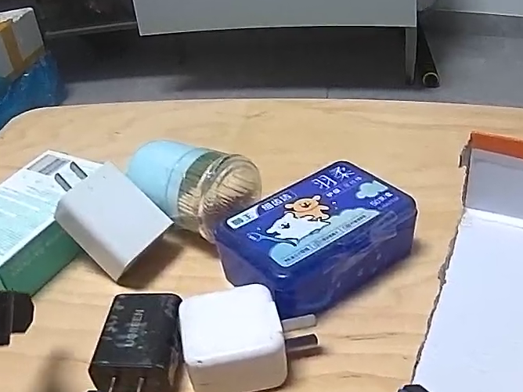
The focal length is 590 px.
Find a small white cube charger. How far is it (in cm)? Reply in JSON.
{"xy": [235, 352], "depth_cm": 22.4}
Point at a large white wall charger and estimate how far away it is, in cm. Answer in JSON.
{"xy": [113, 223], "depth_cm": 28.9}
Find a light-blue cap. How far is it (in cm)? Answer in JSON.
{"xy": [152, 167], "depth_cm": 31.0}
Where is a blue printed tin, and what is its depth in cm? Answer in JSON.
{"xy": [317, 235], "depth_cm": 26.4}
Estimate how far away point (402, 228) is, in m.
0.28
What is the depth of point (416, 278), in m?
0.28
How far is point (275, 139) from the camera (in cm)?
39.8
